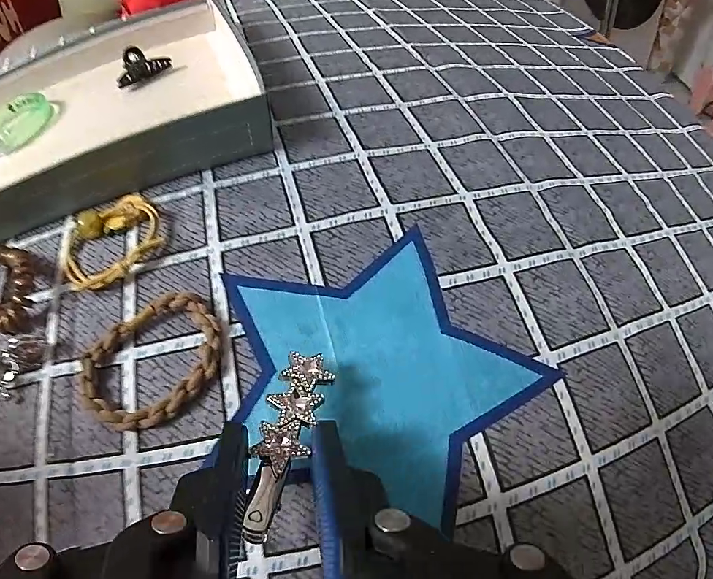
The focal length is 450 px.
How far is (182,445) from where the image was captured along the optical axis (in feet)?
0.451

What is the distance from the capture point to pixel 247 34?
327mm

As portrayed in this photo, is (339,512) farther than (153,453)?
No

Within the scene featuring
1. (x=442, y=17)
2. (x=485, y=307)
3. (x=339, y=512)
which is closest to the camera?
(x=339, y=512)

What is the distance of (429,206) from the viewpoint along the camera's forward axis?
204mm

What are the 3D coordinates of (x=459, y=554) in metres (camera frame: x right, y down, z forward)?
(0.021, 0.047, 0.070)

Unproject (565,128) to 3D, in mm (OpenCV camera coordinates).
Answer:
(137, -103, 253)

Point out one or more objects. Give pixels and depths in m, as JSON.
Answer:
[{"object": "star hair clip", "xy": [292, 410], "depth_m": 0.130}]

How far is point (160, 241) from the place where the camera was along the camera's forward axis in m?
0.179

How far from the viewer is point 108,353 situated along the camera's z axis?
15.6 cm

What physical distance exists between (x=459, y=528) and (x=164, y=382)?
0.115m

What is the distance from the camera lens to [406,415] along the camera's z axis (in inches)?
5.81

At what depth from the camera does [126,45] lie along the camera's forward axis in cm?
30.9

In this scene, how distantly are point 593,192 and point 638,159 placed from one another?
6.8cm

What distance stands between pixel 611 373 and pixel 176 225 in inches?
7.89

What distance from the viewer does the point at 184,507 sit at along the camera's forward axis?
0.254 feet

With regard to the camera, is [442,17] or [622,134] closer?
[622,134]

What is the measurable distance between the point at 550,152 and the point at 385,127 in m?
0.097
